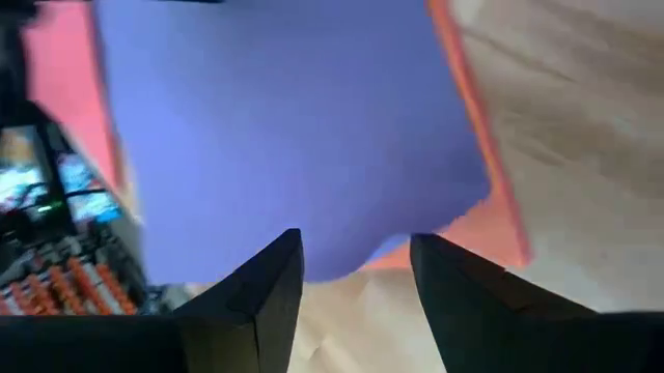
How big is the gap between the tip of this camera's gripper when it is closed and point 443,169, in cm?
3.9

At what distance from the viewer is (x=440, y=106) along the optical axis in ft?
0.370

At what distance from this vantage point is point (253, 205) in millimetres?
205

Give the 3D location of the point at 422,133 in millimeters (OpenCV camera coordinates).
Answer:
(32, -19, 120)

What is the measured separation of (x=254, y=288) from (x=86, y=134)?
0.436m

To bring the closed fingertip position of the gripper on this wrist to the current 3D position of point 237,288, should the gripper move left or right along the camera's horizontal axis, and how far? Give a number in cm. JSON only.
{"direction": "left", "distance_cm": 2.9}

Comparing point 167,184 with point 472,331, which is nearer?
point 472,331

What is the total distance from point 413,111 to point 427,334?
99 mm

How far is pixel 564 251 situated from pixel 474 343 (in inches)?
2.15

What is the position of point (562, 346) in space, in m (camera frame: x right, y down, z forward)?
(0.033, 0.023, 0.048)

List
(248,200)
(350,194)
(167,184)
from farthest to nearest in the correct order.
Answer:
1. (167,184)
2. (248,200)
3. (350,194)

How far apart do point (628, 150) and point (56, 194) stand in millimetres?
755

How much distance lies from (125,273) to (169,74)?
12.436 ft

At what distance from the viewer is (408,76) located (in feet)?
0.382

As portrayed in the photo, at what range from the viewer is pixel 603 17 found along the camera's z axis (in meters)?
0.080

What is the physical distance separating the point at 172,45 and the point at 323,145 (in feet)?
0.421

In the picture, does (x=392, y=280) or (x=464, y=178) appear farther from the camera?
(x=392, y=280)

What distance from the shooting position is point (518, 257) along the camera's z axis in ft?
0.370

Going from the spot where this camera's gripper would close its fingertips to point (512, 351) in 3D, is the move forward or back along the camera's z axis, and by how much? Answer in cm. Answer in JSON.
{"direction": "back", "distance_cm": 5.1}

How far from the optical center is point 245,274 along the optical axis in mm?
72

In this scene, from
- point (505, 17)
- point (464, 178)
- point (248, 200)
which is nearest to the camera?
point (505, 17)

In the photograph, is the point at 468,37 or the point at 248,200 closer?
the point at 468,37

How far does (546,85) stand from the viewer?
0.092 metres

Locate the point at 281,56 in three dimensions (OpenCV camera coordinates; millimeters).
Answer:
(-23, -59, 152)

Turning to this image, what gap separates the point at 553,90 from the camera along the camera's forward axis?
0.091m

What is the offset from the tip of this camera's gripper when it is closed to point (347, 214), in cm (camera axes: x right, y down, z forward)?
(-0.4, -0.6, 4.8)

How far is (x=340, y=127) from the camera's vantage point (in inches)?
5.62
